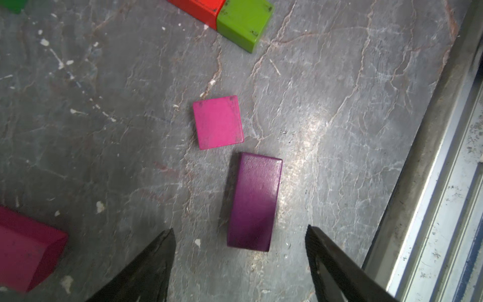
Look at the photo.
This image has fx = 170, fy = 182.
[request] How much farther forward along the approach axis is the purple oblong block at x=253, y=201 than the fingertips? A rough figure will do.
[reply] 2 cm
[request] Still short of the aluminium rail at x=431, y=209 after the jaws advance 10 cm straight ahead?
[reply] No
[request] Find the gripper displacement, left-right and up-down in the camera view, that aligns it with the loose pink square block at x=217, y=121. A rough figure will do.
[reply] 2 cm to the left, 5 cm up
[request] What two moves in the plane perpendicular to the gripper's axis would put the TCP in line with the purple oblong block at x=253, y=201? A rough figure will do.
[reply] 1 cm to the right, 0 cm up
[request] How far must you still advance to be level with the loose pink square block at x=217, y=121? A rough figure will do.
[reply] 4 cm
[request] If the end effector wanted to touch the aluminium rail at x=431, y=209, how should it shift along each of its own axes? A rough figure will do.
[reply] 16 cm to the right, 2 cm down, 4 cm forward
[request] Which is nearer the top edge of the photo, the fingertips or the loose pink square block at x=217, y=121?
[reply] The loose pink square block at x=217, y=121
